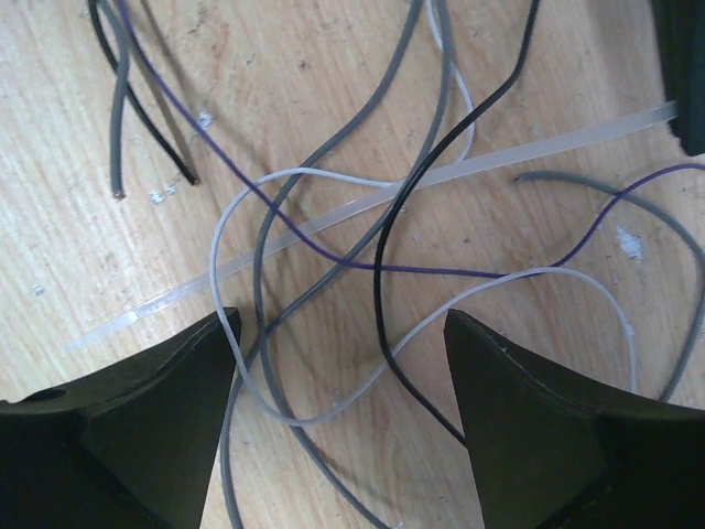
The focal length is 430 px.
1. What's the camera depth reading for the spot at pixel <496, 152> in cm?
The depth is 15.9 centimetres.
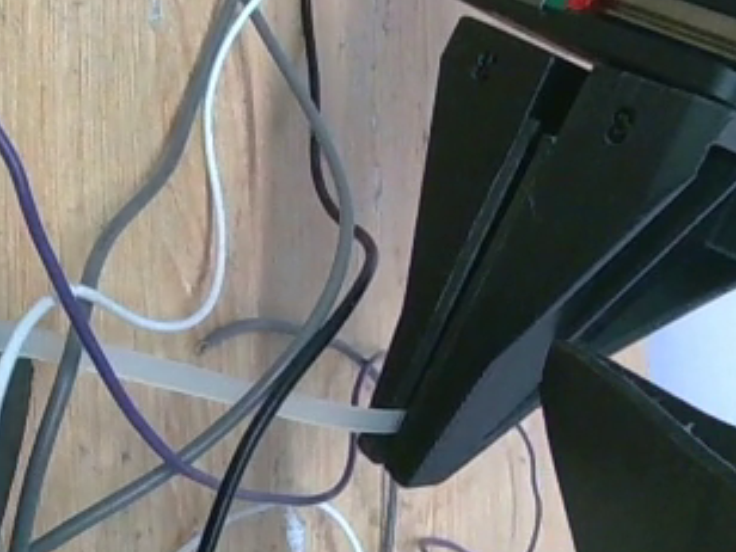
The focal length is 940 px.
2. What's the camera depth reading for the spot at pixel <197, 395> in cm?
The depth is 19.9 centimetres.
